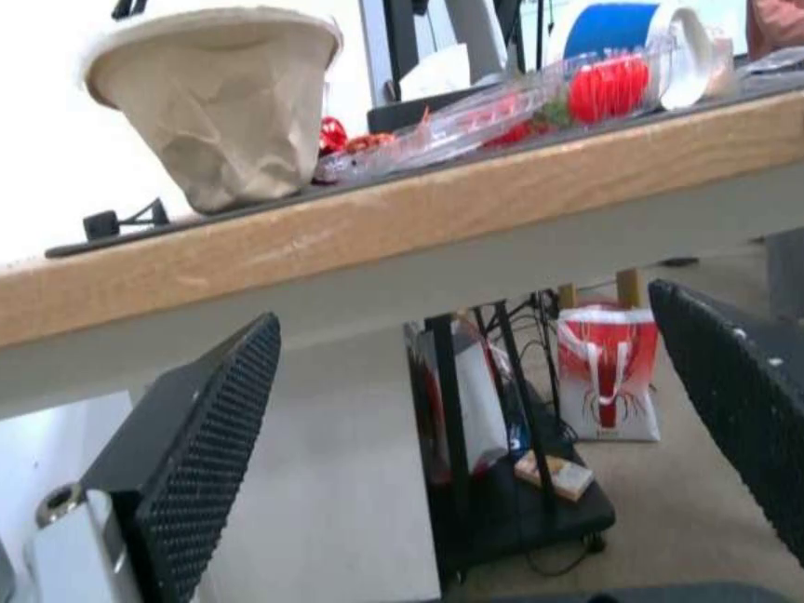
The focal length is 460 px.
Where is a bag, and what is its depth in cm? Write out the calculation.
Position in the image: (608, 343)
Edge pixels: (559, 374), (651, 372)
Apparent size = √((651 − 559)² + (374 − 372)²) = 92 px
True size ≈ 26.1 cm
Distance = focal length × true size / apparent size = 460 × 26.1 / 92 = 130.5 cm
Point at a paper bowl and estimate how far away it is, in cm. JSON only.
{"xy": [220, 87], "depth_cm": 20.8}
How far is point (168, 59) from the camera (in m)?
0.194
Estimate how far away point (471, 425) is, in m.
1.134
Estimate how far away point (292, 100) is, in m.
0.235
